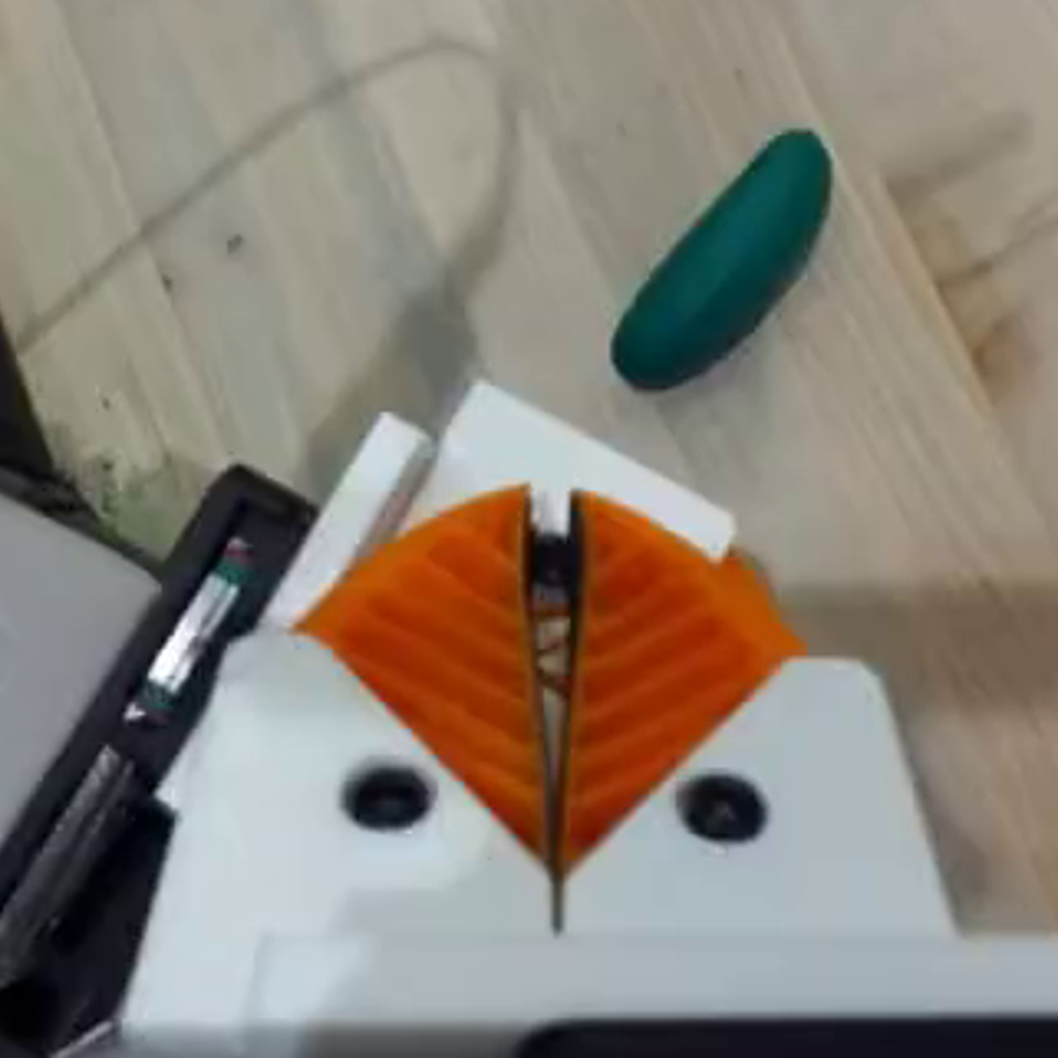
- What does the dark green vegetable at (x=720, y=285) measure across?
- 33 mm, roughly.
